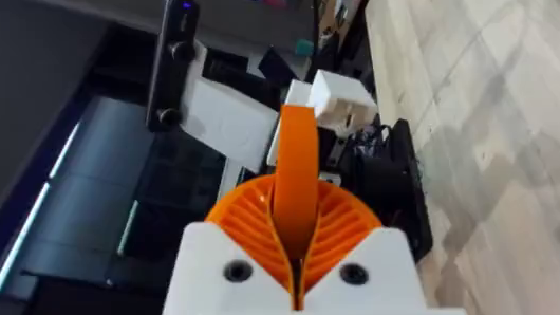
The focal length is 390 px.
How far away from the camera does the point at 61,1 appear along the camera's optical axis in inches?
119.49

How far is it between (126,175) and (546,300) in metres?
3.445

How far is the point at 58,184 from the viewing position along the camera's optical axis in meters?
3.175

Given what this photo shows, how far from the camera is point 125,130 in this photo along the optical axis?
3507mm

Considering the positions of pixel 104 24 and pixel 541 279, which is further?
pixel 104 24

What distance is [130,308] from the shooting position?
5.635 ft

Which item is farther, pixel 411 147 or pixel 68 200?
pixel 68 200

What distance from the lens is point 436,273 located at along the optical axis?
0.377 meters

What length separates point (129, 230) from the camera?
310.0cm

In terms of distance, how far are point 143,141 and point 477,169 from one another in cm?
347.5

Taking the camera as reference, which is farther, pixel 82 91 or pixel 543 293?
pixel 82 91

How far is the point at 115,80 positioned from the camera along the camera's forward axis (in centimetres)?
314.8

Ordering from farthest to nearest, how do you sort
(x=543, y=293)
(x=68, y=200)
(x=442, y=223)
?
1. (x=68, y=200)
2. (x=442, y=223)
3. (x=543, y=293)

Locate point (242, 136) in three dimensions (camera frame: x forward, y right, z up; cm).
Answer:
(34.1, -3.3, 1.8)

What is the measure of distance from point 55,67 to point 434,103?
10.128 feet

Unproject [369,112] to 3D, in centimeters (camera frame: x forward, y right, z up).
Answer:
(24.6, 5.7, 2.9)

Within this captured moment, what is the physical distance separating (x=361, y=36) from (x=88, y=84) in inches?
95.34

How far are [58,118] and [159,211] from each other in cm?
103.1

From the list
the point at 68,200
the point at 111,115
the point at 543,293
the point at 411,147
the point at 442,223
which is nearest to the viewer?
the point at 543,293

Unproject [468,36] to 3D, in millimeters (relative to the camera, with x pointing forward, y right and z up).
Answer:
(418, 204, 131)

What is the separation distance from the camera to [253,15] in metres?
3.092

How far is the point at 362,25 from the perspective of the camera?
133.4cm

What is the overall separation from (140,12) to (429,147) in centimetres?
316.5
